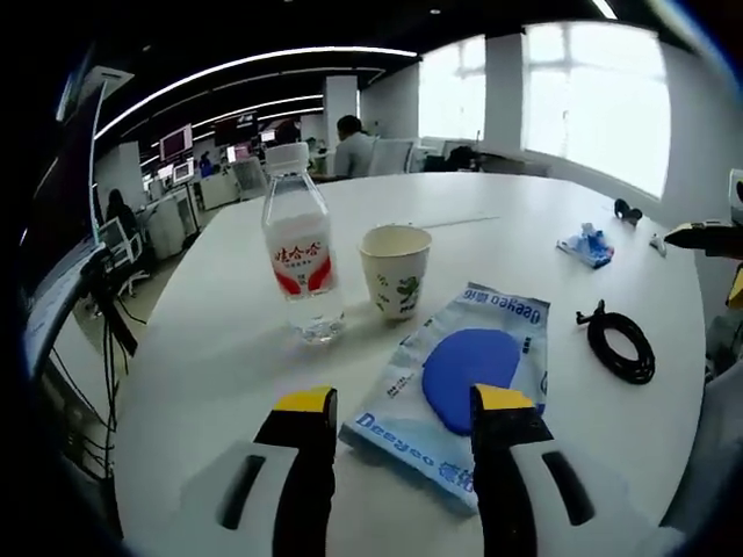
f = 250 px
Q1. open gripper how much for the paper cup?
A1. about 5.6 cm

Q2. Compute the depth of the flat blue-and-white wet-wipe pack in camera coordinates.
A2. about 15.0 cm

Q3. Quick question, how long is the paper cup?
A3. about 9.6 cm

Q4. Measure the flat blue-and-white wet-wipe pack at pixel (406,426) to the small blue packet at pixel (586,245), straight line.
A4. about 43.1 cm

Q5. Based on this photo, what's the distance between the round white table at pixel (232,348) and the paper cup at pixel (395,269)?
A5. about 19.2 cm

